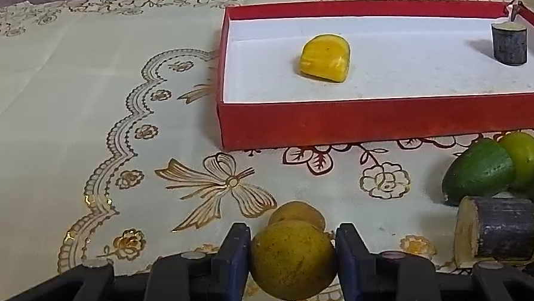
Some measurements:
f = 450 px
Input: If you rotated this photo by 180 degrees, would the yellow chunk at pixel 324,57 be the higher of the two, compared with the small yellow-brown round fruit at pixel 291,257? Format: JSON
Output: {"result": "no"}
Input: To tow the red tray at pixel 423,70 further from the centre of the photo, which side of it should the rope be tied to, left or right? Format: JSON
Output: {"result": "right"}
